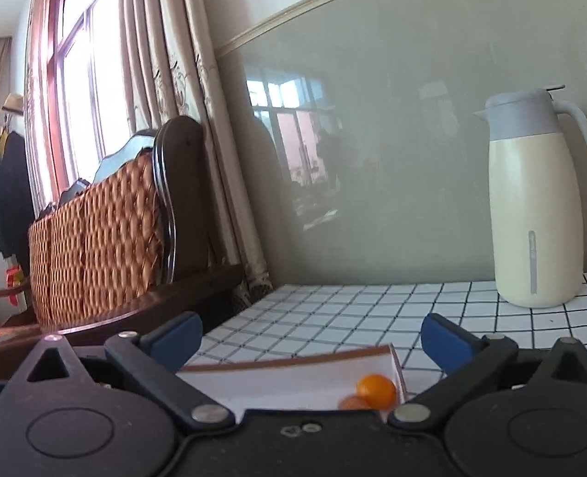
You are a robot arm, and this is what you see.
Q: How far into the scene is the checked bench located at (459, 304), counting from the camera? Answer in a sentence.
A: The checked bench located at (459, 304) sits about 432 mm away.
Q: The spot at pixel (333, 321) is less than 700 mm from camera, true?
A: yes
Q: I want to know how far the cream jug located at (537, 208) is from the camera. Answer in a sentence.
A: The cream jug located at (537, 208) sits about 322 mm away.
